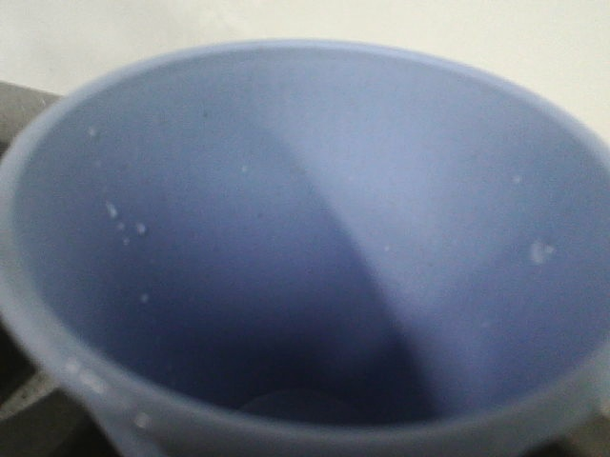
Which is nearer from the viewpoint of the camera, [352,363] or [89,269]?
[89,269]

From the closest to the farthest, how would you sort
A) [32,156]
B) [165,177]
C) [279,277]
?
[32,156]
[165,177]
[279,277]

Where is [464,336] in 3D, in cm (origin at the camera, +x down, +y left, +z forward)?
(2.3, -3.1, 9.0)

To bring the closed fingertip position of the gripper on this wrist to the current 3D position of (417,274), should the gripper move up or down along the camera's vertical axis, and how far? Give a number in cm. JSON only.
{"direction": "up", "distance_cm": 2.0}

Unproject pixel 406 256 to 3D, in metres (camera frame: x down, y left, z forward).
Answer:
(0.009, -0.023, 0.103)

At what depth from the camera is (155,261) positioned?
9.4 centimetres

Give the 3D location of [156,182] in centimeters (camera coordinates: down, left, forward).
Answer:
(-0.7, 2.8, 8.9)

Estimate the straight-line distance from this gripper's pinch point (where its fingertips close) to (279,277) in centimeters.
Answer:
1.9

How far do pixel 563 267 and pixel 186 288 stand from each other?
72 mm

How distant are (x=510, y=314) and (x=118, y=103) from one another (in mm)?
76

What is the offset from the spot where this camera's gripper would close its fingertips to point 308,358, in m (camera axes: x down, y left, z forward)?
(0.008, 0.001, 0.018)

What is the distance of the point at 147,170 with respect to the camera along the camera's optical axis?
87 mm

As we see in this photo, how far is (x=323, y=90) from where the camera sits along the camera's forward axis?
0.095m

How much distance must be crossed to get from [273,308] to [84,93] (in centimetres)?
6.8

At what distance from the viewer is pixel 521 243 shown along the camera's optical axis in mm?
78

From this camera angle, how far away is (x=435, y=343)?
98 millimetres

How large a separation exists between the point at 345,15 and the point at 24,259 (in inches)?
13.21

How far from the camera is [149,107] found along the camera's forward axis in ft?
0.275

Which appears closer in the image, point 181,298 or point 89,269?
point 89,269

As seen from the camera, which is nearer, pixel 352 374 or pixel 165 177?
pixel 165 177

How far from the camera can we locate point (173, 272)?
99mm

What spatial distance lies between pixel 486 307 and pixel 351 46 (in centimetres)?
5.6

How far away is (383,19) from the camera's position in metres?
0.344

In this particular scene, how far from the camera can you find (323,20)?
356 mm

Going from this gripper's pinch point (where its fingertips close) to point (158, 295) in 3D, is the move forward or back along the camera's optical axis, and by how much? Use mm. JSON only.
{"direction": "back", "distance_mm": 19}

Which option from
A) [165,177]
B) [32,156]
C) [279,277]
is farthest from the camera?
[279,277]
